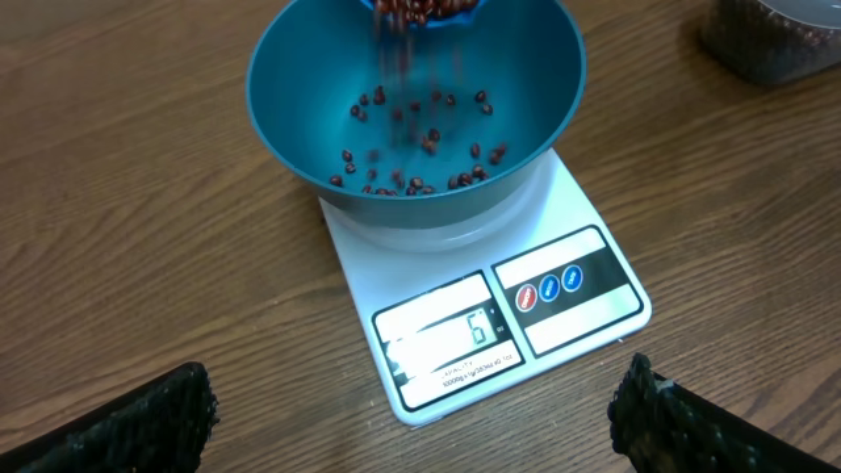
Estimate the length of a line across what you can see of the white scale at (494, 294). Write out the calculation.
Actual span ≈ 14.9 cm
Opposite edges: (361, 317), (604, 226)
Span in pixels = √((604 − 361)² + (317 − 226)²) = 259 px
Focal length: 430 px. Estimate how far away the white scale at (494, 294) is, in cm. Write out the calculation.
Distance from the camera = focal length × actual span ÷ span in pixels = 430 × 14.9 ÷ 259 = 24.7 cm
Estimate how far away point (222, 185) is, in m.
0.311
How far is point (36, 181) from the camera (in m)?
0.328
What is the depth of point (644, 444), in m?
0.089
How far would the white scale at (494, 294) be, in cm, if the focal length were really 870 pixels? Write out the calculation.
Distance from the camera = focal length × actual span ÷ span in pixels = 870 × 14.9 ÷ 259 = 50.1 cm
